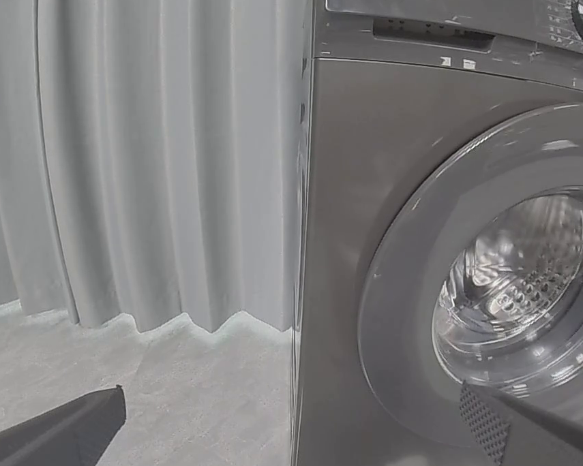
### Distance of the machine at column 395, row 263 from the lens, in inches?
13.6 inches

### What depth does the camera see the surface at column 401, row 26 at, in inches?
11.1 inches

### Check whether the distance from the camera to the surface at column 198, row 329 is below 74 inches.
yes

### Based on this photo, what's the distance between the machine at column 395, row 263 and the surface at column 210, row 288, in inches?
28.4 inches

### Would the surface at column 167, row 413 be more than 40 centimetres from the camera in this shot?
yes

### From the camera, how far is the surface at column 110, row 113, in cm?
77.7 centimetres

